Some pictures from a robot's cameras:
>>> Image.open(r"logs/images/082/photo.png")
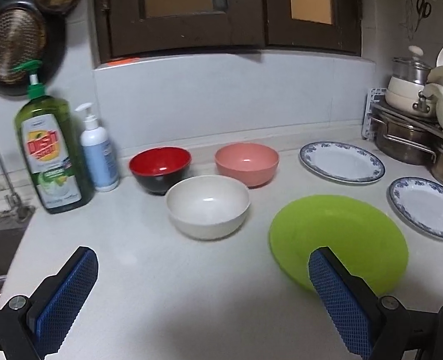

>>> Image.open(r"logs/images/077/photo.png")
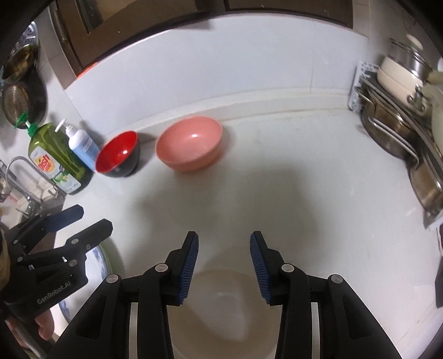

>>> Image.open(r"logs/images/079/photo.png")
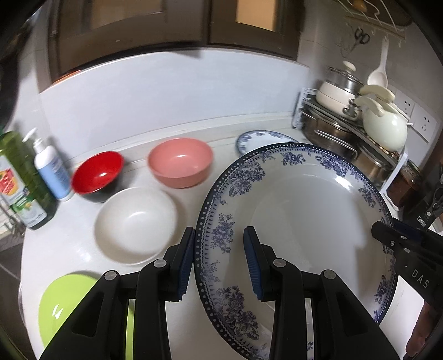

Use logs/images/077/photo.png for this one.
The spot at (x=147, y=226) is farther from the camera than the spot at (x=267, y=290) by 18.5 cm.
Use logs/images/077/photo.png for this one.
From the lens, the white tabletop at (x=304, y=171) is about 26.3 cm away.
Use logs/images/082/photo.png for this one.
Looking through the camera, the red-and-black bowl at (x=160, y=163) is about 48.7 cm away.
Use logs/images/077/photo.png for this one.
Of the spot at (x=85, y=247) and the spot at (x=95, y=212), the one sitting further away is the spot at (x=95, y=212).
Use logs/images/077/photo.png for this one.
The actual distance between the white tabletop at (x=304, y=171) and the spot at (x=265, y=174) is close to 6.9 cm.
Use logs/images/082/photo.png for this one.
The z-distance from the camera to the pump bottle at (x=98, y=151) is 42.4 cm.
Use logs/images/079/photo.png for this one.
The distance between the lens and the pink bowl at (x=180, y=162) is 33.3 cm.
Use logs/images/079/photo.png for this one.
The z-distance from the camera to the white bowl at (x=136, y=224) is 24.0 cm.
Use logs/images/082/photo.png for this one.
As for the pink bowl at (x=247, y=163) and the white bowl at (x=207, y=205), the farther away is the pink bowl.
